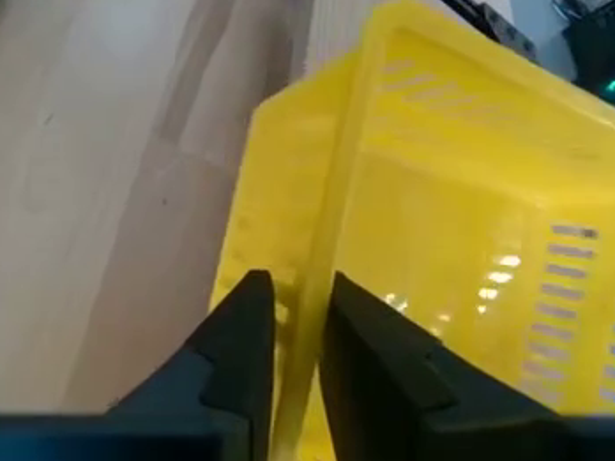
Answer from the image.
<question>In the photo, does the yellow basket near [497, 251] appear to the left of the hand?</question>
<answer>Nope.</answer>
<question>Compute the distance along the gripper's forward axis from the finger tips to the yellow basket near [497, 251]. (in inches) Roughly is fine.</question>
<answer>Around 3 inches.</answer>
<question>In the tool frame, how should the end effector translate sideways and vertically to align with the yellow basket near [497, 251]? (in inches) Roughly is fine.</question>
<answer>Right: 3 inches / down: 1 inch.</answer>
